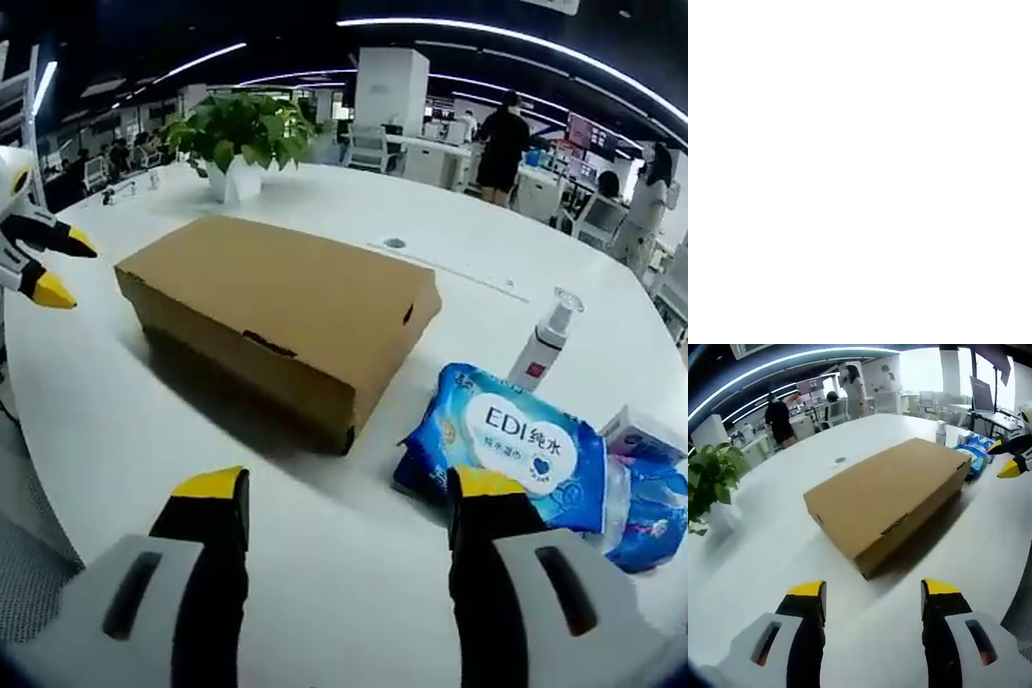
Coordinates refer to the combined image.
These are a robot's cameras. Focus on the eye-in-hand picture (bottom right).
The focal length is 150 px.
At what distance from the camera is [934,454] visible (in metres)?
0.251

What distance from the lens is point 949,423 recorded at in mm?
1845

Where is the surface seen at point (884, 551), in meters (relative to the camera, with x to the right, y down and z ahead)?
(0.032, 0.046, 0.191)

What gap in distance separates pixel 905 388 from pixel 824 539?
16.943 feet

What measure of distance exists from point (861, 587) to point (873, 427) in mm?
807

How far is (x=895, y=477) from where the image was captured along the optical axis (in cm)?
22.5

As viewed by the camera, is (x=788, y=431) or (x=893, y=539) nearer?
(x=893, y=539)

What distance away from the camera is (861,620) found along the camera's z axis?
0.176m

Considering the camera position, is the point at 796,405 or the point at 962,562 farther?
the point at 796,405

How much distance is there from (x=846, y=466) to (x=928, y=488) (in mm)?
327

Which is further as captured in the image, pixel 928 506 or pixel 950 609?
pixel 928 506

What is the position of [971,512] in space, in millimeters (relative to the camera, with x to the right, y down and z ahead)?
(229, -6, 251)

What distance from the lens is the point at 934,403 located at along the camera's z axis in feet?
9.793

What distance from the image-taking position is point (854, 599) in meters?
0.200

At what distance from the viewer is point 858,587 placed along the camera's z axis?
212 mm

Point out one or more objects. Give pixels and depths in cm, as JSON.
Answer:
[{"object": "brown cardboard shoe box", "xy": [886, 496], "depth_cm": 20.0}]

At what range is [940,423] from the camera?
333 mm

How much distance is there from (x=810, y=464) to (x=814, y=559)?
41.9cm
